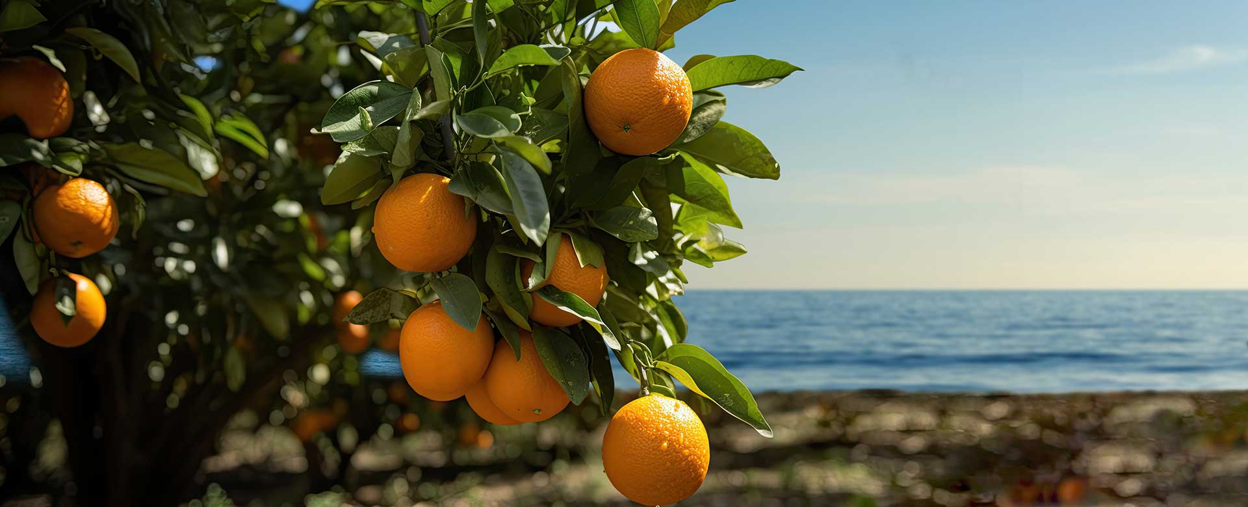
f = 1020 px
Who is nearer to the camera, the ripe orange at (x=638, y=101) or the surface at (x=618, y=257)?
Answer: That's the ripe orange at (x=638, y=101).
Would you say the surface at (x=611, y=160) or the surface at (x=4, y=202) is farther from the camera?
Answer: the surface at (x=4, y=202)
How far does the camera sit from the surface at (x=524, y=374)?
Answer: Roughly 716 mm.
